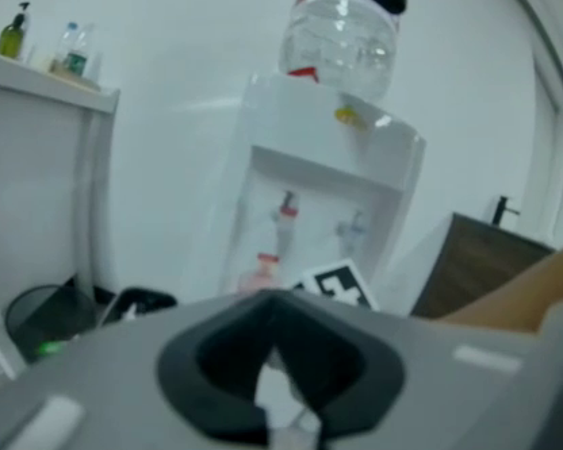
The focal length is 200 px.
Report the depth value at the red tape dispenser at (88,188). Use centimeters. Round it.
No red tape dispenser in view, so I can't say.
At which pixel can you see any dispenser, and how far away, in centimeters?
(333,183), 28 centimeters
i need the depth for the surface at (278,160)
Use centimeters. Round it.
It's roughly 26 centimeters from the lens.
